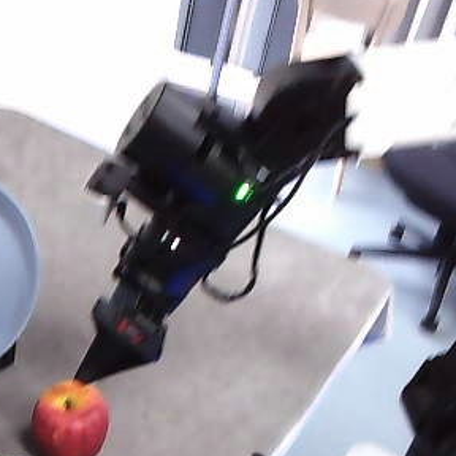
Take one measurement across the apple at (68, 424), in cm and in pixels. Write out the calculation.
Actual span ≈ 6.9 cm
Opposite edges: (32, 424), (108, 424)
Span in pixels = 108 − 32 = 76 px
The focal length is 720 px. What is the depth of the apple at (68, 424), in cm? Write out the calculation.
Distance = focal length × actual span ÷ span in pixels = 720 × 6.9 ÷ 76 = 65.4 cm
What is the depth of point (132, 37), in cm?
157.5
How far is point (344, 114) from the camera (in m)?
0.483
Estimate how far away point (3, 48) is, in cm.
126.3
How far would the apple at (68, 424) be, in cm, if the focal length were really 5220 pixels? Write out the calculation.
Distance = focal length × actual span ÷ span in pixels = 5220 × 6.9 ÷ 76 = 473.9 cm
